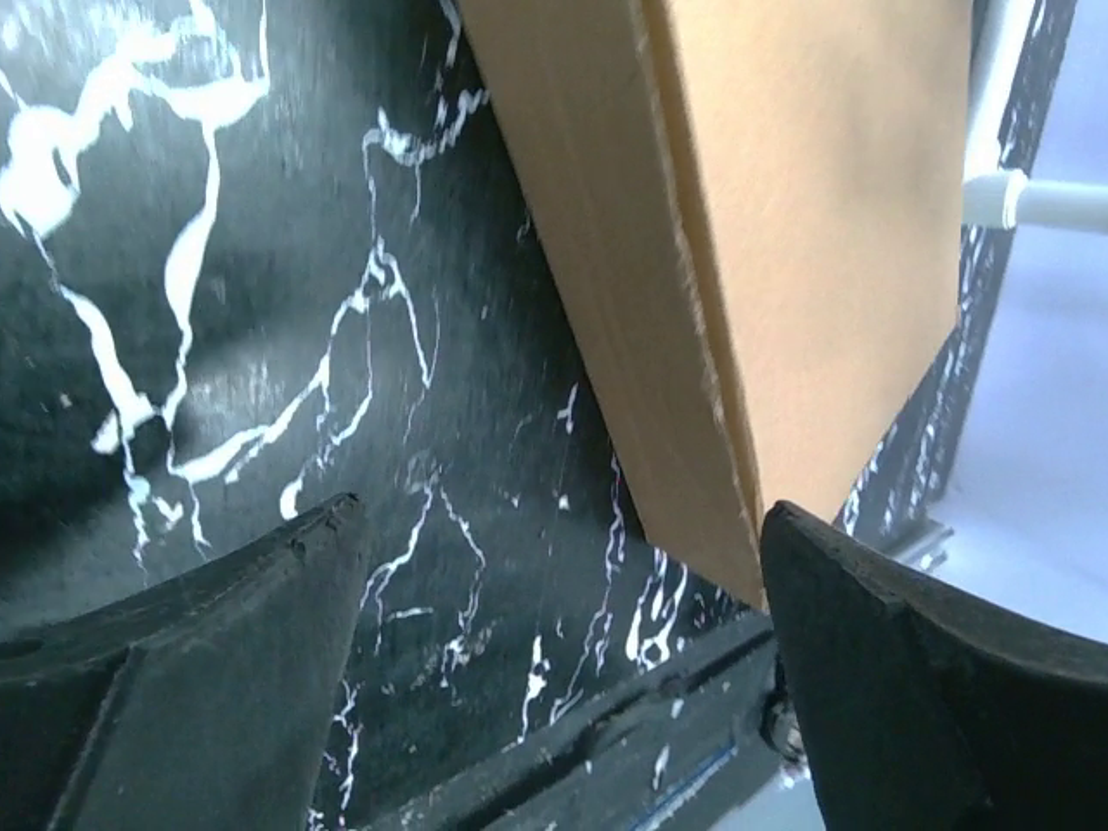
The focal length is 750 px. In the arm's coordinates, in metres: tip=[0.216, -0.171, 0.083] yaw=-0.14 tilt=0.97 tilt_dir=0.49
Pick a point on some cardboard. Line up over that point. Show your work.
Cardboard: at (731, 128)
Going straight down, the gripper lands at: (357, 428)
Gap right in the picture ~ 0.065 m
Gap up in the picture ~ 0.072 m
Picture right, in the arm's axes = (cos(yaw), sin(yaw)) = (cos(-0.14), sin(-0.14)) = (0.990, -0.140)
Picture up, in the arm's axes = (-sin(yaw), cos(yaw)) = (0.140, 0.990)
Move = gap right * picture right + gap up * picture up = 0.065 * (0.990, -0.140) + 0.072 * (0.140, 0.990) = (0.074, 0.062) m
Target = tip + move = (0.216, -0.171) + (0.074, 0.062) = (0.290, -0.109) m
Distance to move = sqrt(0.074**2 + 0.062**2) = 0.097 m
Lined up before the move (within 0.02 m)? 0.097 >= 0.02, so no
